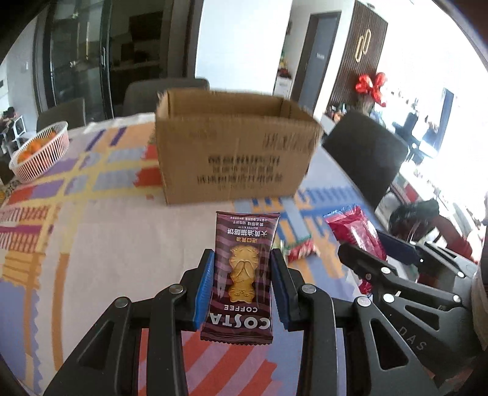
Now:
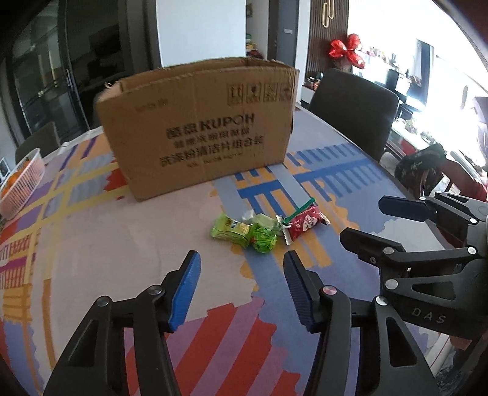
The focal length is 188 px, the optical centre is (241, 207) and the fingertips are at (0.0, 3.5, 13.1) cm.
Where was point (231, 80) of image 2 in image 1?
[269, 130]
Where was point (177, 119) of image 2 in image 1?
[220, 150]
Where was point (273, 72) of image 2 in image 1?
[303, 130]
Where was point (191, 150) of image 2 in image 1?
[224, 176]
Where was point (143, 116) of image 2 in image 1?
[192, 142]
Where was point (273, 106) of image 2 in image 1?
[296, 154]
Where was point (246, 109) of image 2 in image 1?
[275, 153]
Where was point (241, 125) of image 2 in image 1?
[268, 164]
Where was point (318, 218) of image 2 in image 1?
[311, 250]
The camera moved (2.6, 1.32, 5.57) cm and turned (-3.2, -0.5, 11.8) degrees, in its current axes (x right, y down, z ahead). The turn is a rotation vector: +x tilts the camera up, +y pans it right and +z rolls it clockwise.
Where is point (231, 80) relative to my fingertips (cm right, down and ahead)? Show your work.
In image 1: (269, 130)
Lens distortion: too large to triangulate
Depth by eye: about 15.9 cm
Right of the camera: about -1.0 cm
Down from the camera: about -12.8 cm
From the fingertips = (right, down, depth) - fingertips = (-1.0, -12.8, 15.9) - (0.0, 3.5, 13.1) = (-1.0, -16.3, 2.8) cm
Between the fingers? no
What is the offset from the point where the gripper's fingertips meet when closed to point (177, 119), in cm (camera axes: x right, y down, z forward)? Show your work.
In image 1: (220, 150)
Lens distortion: too large to triangulate
Depth by eye: about 17.1 cm
Right of the camera: about -6.6 cm
Down from the camera: about -9.1 cm
From the fingertips = (right, down, depth) - fingertips = (-6.6, -9.1, 17.1) - (0.0, 3.5, 13.1) = (-6.6, -12.6, 4.0) cm
Between the fingers? no
